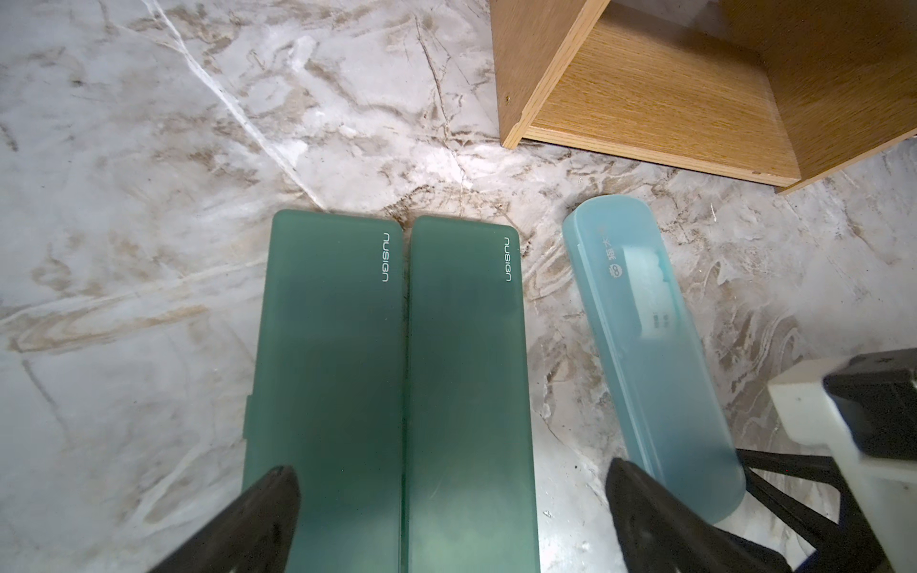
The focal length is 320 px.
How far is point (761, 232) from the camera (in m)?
0.308
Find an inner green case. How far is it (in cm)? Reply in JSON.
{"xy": [473, 524], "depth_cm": 15.8}
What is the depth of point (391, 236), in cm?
18.0
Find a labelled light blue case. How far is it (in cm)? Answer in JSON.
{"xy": [647, 341], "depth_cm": 22.1}
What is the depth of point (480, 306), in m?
0.185
